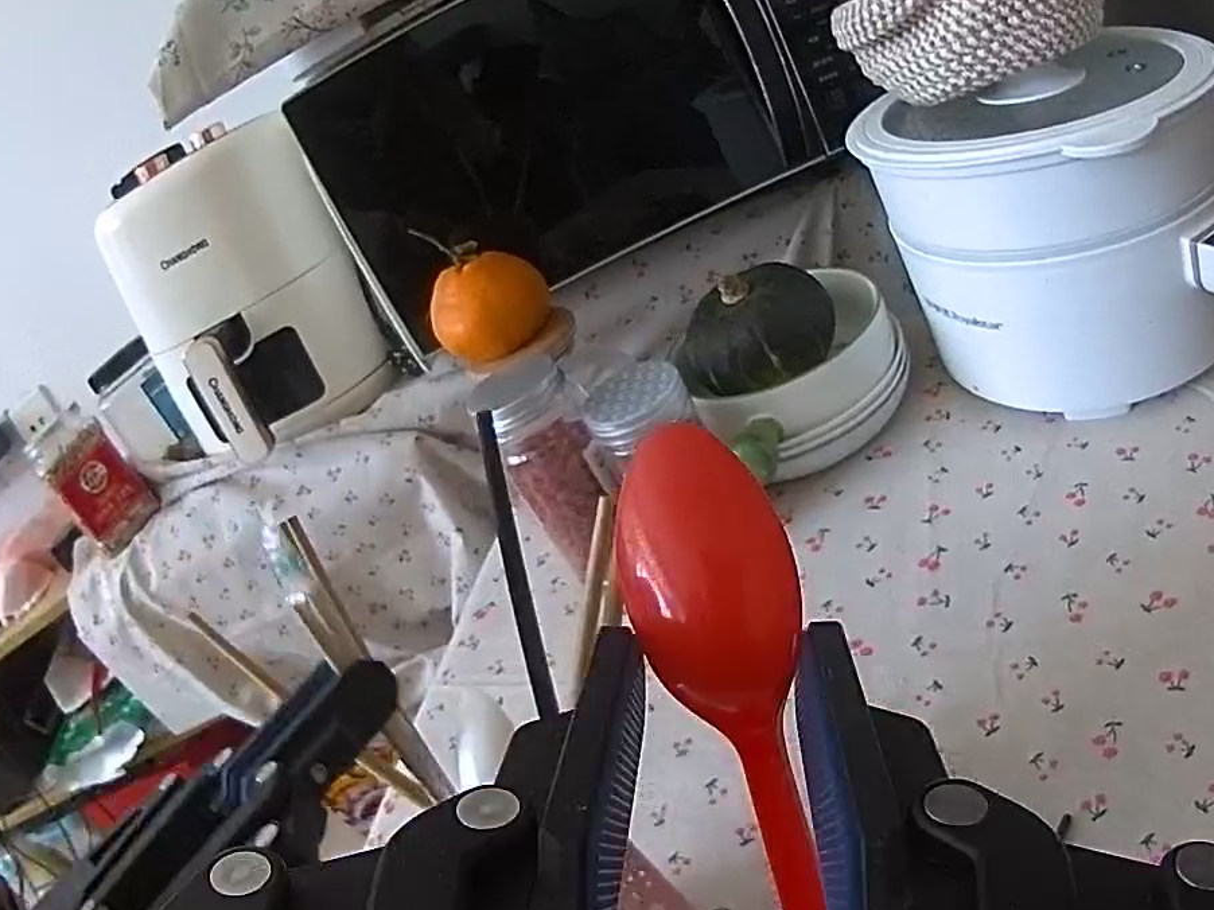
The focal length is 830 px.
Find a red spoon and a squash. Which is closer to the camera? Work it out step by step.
Red spoon: at (707, 571), depth ≈ 12.4 cm
Squash: at (767, 322), depth ≈ 50.4 cm
Compare the depths: 12.4 < 50.4
Answer: red spoon
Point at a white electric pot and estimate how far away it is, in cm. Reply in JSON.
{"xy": [1081, 248], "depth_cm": 38.4}
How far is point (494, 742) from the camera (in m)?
0.26
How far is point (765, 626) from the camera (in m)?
0.12
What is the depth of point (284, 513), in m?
0.66
